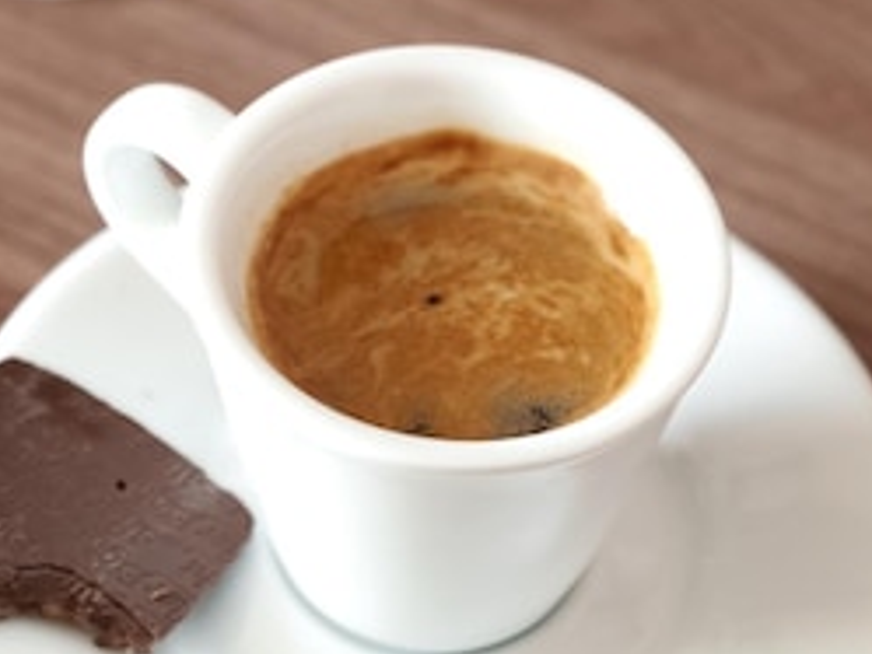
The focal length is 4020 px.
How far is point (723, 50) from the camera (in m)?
0.616
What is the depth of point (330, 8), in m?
0.625
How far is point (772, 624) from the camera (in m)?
0.512
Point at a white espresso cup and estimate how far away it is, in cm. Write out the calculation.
Pixel: (358, 473)
Endpoints: (274, 89), (562, 599)
Apparent span = √((562 - 274)² + (599 - 89)²) = 586 px
Actual span ≈ 7.4 cm
Depth = focal length · actual span / apparent span = 4020 · 7.4 / 586 = 50.8 cm
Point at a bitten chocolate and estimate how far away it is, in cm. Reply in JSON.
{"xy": [40, 515], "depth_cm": 51.9}
